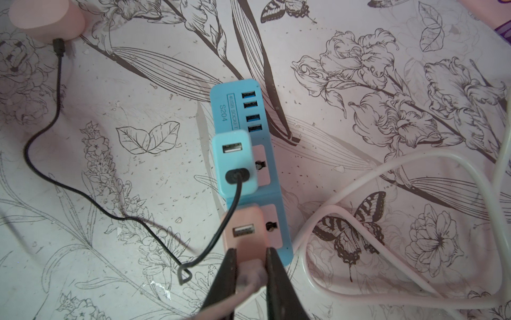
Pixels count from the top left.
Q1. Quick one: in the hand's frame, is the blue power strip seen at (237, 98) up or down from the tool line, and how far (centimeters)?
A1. up 5.9

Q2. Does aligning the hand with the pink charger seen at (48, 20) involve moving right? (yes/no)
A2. No.

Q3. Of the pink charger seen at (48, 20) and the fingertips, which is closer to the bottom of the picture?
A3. The fingertips.

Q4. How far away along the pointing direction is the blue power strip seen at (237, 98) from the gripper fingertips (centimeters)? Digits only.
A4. 11.0

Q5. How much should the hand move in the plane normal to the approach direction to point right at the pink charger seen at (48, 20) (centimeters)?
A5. left 20.7; up 12.2

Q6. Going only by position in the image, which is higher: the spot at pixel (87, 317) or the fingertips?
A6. The fingertips.

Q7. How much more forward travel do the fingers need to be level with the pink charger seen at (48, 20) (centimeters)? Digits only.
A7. 15.6

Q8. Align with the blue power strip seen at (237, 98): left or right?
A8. left

